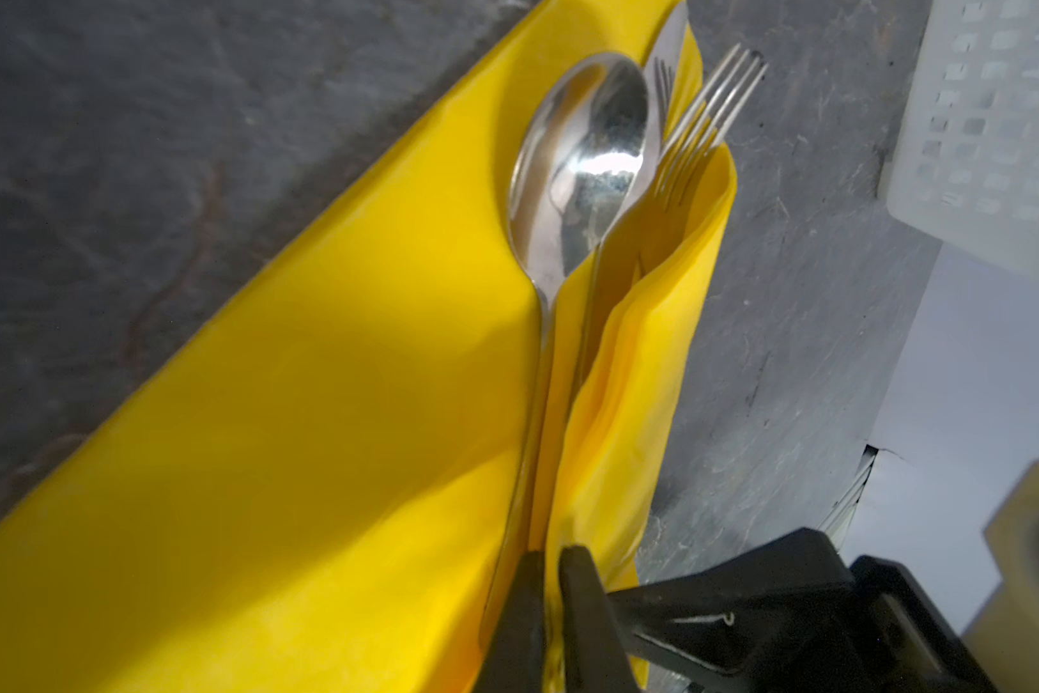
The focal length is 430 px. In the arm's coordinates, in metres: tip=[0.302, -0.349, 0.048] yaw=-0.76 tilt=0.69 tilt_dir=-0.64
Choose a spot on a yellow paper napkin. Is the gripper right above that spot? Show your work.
Yellow paper napkin: pixel (336, 458)
Spot straight below the gripper: (472, 499)
Error right in the picture ≈ -0.029 m
Error up in the picture ≈ 0.028 m
Picture right, in the arm's axes = (cos(yaw), sin(yaw)) = (cos(-0.76), sin(-0.76)) = (0.725, -0.689)
Picture up, in the arm's axes = (-sin(yaw), cos(yaw)) = (0.689, 0.725)
Move = error right · picture right + error up · picture up = -0.029 · (0.725, -0.689) + 0.028 · (0.689, 0.725) = (-0.002, 0.040) m
Goal = tip + move = (0.302, -0.349) + (-0.002, 0.040) = (0.300, -0.309) m
Distance to move = √((-0.002)² + 0.040²) = 0.040 m
Lined up (within 0.02 m)? 0.040 ≥ 0.02, so no
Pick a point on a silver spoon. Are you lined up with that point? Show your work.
Silver spoon: pixel (582, 165)
Spot straight below the gripper: (472, 499)
Error right in the picture ≈ 0.022 m
Error up in the picture ≈ 0.079 m
Picture right, in the arm's axes = (cos(yaw), sin(yaw)) = (cos(-0.76), sin(-0.76)) = (0.725, -0.689)
Picture up, in the arm's axes = (-sin(yaw), cos(yaw)) = (0.689, 0.725)
Move = error right · picture right + error up · picture up = 0.022 · (0.725, -0.689) + 0.079 · (0.689, 0.725) = (0.070, 0.042) m
Goal = tip + move = (0.302, -0.349) + (0.070, 0.042) = (0.372, -0.307) m
Distance to move = √(0.070² + 0.042²) = 0.082 m
Lined up (within 0.02 m)? 0.082 ≥ 0.02, so no
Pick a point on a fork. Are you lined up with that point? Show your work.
Fork: pixel (712, 108)
Spot straight below the gripper: (472, 499)
Error right in the picture ≈ 0.085 m
Error up in the picture ≈ 0.091 m
Picture right, in the arm's axes = (cos(yaw), sin(yaw)) = (cos(-0.76), sin(-0.76)) = (0.725, -0.689)
Picture up, in the arm's axes = (-sin(yaw), cos(yaw)) = (0.689, 0.725)
Move = error right · picture right + error up · picture up = 0.085 · (0.725, -0.689) + 0.091 · (0.689, 0.725) = (0.124, 0.007) m
Goal = tip + move = (0.302, -0.349) + (0.124, 0.007) = (0.426, -0.342) m
Distance to move = √(0.124² + 0.007²) = 0.124 m
Lined up (within 0.02 m)? 0.124 ≥ 0.02, so no
